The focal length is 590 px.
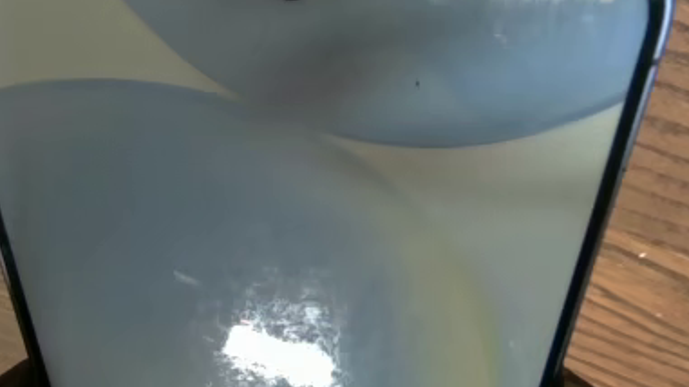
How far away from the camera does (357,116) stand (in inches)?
2.54

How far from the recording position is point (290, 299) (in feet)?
0.251

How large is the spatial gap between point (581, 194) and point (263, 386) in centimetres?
5.0

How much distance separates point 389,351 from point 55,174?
1.92 inches

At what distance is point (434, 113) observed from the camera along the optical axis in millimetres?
65

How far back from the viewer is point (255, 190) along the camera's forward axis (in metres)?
0.069

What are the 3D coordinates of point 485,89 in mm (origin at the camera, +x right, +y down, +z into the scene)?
(15, -11, 64)

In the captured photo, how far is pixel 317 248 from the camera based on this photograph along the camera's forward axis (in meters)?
0.073

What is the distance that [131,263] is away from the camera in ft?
0.239

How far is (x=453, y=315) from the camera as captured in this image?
7.9cm

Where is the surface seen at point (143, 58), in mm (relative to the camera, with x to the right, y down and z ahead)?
(-21, -14, 61)

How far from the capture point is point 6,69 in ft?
0.200

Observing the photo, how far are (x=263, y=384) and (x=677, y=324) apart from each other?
5.69 inches

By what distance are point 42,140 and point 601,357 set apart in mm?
177

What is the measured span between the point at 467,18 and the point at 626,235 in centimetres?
11.9

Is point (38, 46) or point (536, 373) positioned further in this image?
point (536, 373)

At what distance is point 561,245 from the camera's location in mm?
74

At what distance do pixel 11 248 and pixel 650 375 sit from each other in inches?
7.53

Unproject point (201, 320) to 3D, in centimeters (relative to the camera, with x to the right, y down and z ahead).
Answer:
(-1.9, 1.7, 7.8)
